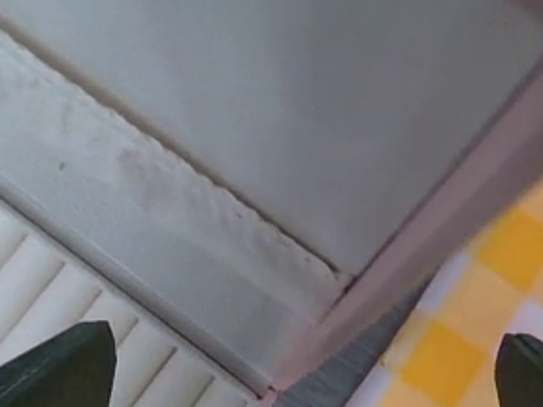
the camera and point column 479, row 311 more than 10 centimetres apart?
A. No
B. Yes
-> B
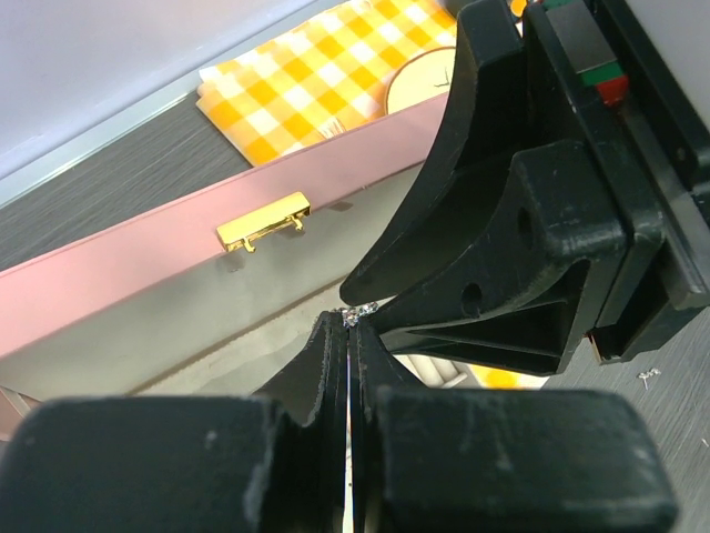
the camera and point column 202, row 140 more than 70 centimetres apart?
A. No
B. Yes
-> A
